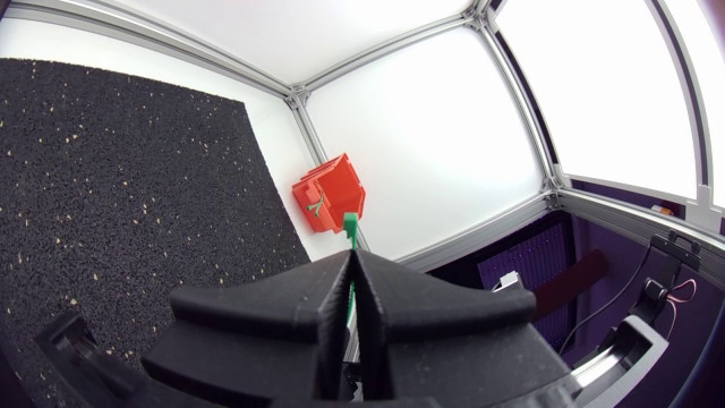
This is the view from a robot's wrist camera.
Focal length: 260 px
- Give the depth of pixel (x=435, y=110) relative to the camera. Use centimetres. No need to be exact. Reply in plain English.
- Pixel (x=435, y=110) lies at roughly 81 centimeters from the camera.
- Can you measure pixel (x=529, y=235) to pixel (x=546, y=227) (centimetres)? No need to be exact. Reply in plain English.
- Straight-line distance, pixel (x=529, y=235) to pixel (x=546, y=227): 23 centimeters.
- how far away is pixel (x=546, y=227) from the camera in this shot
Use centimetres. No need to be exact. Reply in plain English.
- In this image, the depth of pixel (x=546, y=227) is roughly 217 centimeters.
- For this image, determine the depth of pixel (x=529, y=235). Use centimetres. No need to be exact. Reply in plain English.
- The z-distance from the camera to pixel (x=529, y=235) is 225 centimeters.
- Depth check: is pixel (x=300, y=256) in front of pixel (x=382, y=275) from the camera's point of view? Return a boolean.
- False
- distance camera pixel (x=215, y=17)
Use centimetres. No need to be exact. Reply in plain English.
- Pixel (x=215, y=17) has a depth from the camera of 37 centimeters.
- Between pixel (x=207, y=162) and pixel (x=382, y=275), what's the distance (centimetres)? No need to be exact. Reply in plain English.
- The Euclidean distance from pixel (x=207, y=162) to pixel (x=382, y=275) measures 37 centimeters.
